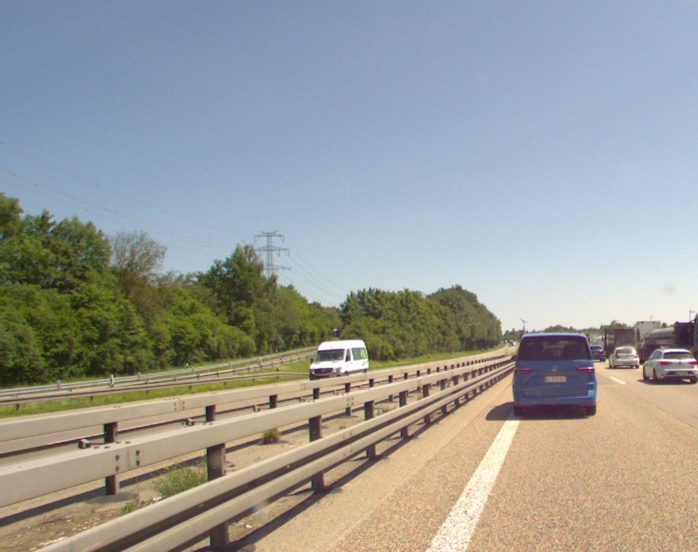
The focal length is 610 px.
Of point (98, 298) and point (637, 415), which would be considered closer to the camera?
point (637, 415)

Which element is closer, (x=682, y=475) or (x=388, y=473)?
(x=682, y=475)

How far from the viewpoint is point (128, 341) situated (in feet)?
218

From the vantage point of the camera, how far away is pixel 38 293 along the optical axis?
5763 centimetres

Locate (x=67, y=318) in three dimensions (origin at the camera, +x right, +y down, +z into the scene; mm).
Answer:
(-20342, 3691, 56812)

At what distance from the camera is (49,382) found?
5528 centimetres

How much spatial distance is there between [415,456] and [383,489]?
2.09 m

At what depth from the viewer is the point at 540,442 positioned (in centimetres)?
908

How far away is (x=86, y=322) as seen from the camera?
59.7m

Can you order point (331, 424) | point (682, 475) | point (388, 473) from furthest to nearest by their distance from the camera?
point (331, 424)
point (388, 473)
point (682, 475)

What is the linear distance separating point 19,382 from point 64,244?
4450cm

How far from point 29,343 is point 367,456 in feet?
157

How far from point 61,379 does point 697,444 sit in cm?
5540

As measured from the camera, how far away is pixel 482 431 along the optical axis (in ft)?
35.6

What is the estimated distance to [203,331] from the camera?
81.3m

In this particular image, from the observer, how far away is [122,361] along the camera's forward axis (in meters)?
64.9

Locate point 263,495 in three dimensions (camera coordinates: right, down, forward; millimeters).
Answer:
(-601, 1685, 5037)

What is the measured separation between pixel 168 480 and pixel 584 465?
4.72 m

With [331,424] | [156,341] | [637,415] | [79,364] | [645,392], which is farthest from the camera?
[156,341]

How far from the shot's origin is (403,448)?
9.69 meters

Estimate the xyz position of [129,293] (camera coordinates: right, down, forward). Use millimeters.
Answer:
(-20661, 2141, 72767)

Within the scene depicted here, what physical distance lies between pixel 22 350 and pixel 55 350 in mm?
3076

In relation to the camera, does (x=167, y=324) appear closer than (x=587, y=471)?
No
